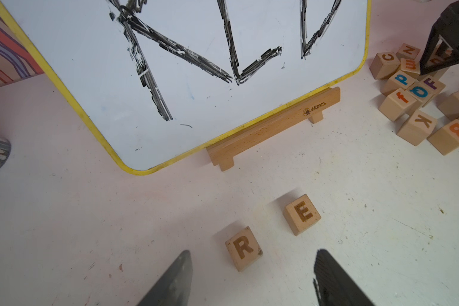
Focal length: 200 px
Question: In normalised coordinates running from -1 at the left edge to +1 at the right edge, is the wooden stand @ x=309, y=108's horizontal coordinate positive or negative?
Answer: positive

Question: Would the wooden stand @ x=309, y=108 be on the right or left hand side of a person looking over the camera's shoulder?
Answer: right

